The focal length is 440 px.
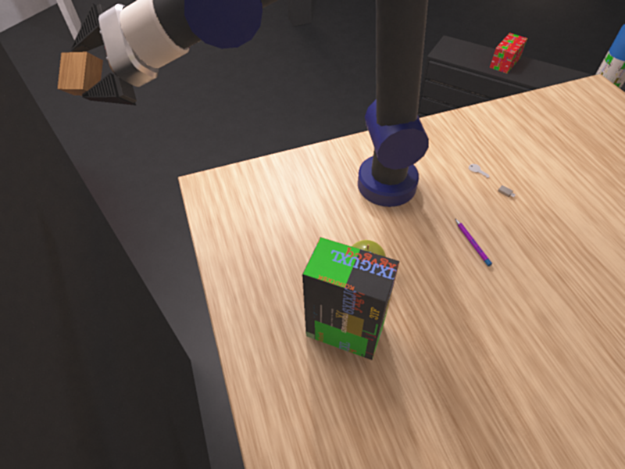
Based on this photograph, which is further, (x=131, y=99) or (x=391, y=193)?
(x=391, y=193)

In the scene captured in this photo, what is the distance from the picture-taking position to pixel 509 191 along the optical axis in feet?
2.564

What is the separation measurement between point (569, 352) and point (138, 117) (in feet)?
6.921

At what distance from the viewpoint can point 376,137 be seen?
68.1 centimetres

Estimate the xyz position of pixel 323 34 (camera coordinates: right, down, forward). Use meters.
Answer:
(0.063, -1.188, 2.636)

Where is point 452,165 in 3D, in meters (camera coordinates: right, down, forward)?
(0.264, -0.130, 0.835)

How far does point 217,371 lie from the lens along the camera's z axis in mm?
1395

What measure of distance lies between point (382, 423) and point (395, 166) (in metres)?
0.378

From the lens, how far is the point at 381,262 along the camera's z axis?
1.667ft

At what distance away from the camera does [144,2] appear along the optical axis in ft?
1.587

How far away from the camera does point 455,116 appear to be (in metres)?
0.924

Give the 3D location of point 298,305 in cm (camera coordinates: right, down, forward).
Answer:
(-2.0, 10.5, 66.0)

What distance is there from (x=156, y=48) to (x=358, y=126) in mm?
1691

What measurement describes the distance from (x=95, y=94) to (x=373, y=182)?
437 mm

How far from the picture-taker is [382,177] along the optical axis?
29.51 inches

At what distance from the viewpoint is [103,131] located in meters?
2.117

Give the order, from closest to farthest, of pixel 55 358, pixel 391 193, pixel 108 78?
1. pixel 55 358
2. pixel 108 78
3. pixel 391 193

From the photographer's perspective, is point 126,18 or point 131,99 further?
point 131,99

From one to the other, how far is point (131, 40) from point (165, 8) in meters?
0.052

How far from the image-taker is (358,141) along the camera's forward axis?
0.881m

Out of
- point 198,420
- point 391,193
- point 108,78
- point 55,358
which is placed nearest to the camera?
point 55,358

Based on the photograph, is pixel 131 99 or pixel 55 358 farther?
pixel 131 99

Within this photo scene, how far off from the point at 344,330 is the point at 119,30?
44.3 centimetres
